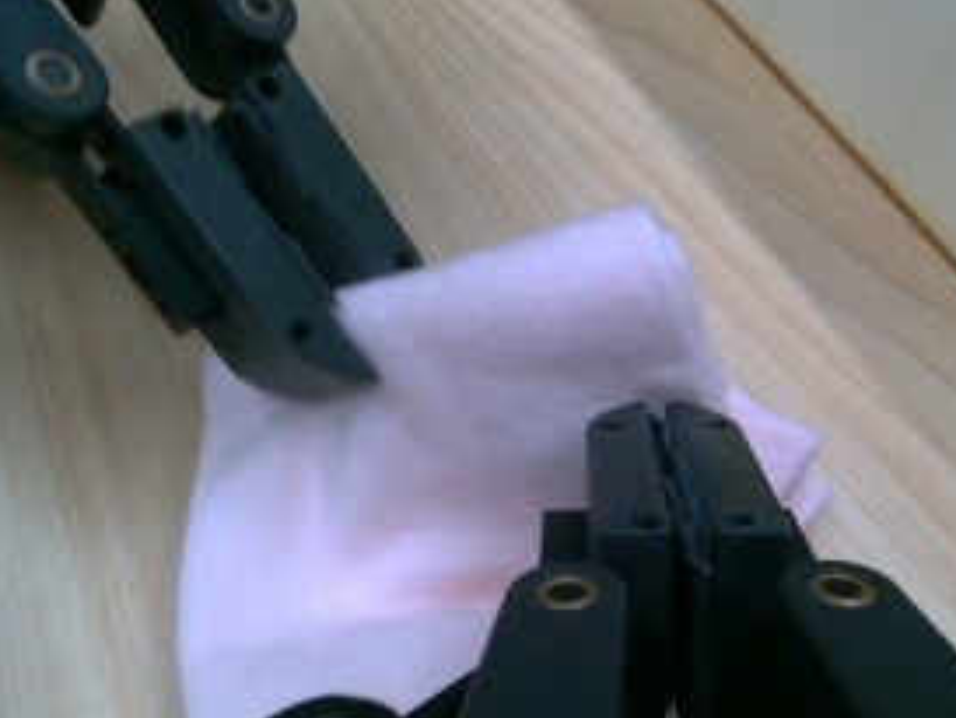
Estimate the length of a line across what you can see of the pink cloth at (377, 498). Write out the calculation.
Physical span ≈ 8.0 cm
Opposite edges: (182, 592), (707, 341)
Span in pixels = √((707 - 182)² + (592 - 341)²) = 582 px
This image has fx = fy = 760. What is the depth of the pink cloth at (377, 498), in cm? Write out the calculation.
Distance = focal length · physical span / span in pixels = 760 · 8.0 / 582 = 10.4 cm
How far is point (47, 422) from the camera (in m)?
0.131
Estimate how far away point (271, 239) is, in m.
0.095
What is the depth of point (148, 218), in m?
0.092
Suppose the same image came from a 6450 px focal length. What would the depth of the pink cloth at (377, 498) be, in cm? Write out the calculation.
Distance = focal length · physical span / span in pixels = 6450 · 8.0 / 582 = 88.7 cm
